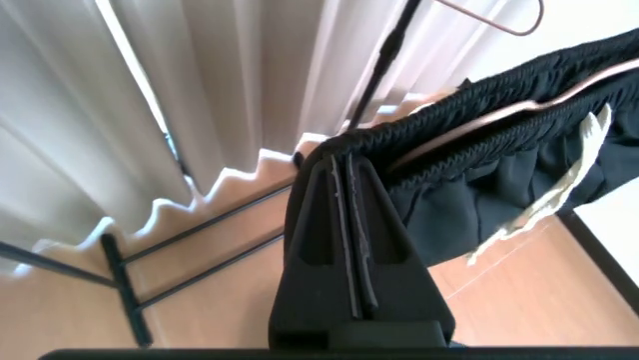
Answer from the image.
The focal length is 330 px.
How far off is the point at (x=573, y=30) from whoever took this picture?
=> 1.155 meters.
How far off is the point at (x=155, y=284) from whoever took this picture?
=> 1.081 meters.
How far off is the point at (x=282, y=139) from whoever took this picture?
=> 1.224 meters.
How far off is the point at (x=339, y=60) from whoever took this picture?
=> 0.973 meters.
